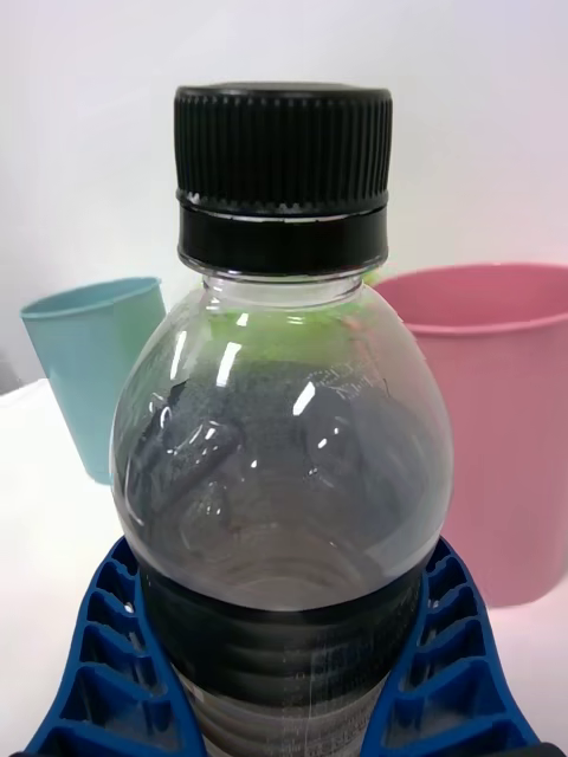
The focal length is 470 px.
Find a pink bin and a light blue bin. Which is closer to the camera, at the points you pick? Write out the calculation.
Pink bin: pixel (499, 356), depth: about 25.8 cm
Light blue bin: pixel (85, 348), depth: about 49.9 cm
Depths: 25.8 < 49.9
Closer: pink bin
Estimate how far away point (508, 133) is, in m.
0.359
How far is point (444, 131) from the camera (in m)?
0.386
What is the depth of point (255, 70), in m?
0.474
